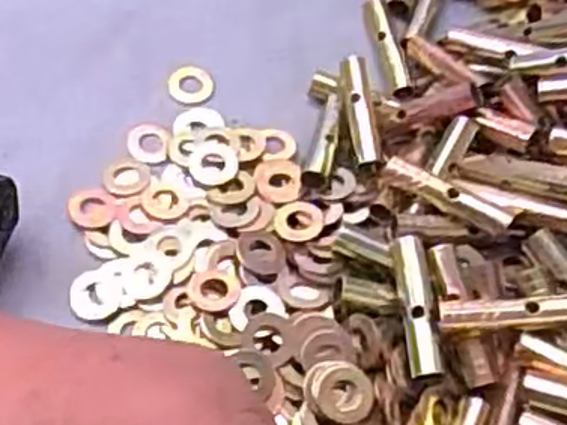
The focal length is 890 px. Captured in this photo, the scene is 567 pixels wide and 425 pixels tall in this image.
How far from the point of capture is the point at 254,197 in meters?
0.30

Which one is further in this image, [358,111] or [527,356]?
[358,111]

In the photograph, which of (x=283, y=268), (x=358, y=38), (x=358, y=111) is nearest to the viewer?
(x=283, y=268)

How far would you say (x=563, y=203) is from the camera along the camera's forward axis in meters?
0.28

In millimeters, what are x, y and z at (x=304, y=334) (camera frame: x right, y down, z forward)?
(6, 36, 268)

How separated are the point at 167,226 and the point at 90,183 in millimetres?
32

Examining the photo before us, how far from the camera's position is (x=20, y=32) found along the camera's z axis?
0.32 m

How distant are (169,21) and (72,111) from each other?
0.186ft

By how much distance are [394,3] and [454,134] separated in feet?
0.24

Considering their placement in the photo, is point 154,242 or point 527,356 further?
point 154,242

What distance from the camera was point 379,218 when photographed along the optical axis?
29.7 centimetres

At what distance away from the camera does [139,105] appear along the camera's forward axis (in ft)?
1.05

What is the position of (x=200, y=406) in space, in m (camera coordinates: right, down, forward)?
(-0.017, 0.041, 0.187)

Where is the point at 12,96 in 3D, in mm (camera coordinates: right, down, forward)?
(-94, -40, 307)

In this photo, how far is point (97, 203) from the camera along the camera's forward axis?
29.4cm

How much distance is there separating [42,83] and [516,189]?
0.543 ft

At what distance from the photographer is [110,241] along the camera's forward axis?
0.29 metres

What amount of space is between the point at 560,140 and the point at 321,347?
0.341ft

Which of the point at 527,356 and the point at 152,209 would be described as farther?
the point at 152,209

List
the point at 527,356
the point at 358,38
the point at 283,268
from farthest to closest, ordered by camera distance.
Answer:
the point at 358,38 > the point at 283,268 > the point at 527,356

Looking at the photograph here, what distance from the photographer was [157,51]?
334 mm

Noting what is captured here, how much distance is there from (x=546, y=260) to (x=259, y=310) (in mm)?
87

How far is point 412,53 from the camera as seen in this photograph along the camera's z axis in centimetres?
34.1
